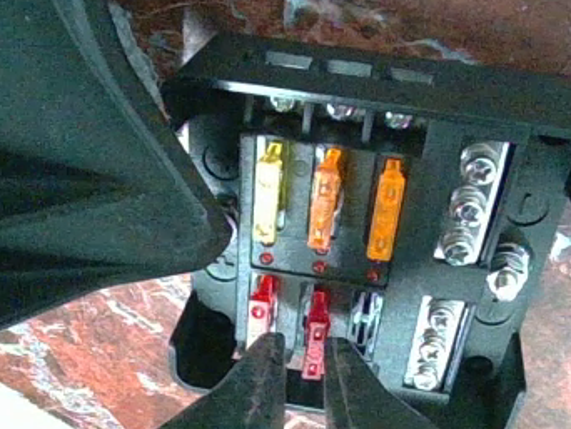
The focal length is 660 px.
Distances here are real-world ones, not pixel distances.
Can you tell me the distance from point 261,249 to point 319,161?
2.7cm

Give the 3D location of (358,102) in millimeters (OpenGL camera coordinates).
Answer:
(13, 20, -123)

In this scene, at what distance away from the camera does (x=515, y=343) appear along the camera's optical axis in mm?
158

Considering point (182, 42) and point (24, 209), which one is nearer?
point (24, 209)

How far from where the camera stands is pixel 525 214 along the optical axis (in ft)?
0.49

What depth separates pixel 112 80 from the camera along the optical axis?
0.09 metres

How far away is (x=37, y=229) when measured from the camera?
114 millimetres

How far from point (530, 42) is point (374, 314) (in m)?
0.07

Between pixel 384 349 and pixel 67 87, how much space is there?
98 mm

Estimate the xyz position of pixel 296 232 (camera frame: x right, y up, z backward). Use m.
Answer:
(0.002, -0.004, -0.146)

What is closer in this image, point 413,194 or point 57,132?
point 57,132

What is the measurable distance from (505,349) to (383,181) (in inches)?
2.45

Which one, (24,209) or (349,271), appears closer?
(24,209)

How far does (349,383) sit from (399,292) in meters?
0.04

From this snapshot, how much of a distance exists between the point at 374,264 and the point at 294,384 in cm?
4.3

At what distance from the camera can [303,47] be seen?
0.14 meters

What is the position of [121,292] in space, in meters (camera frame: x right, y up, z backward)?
(-0.050, -0.024, -0.200)

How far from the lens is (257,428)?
8.7cm

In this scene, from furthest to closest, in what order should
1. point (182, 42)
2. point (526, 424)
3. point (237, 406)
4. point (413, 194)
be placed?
1. point (526, 424)
2. point (182, 42)
3. point (413, 194)
4. point (237, 406)

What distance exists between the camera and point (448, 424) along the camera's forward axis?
0.16 metres

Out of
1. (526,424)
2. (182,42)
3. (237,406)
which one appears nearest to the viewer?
(237,406)

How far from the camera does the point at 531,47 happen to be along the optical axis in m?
0.14

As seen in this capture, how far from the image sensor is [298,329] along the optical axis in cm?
16.2
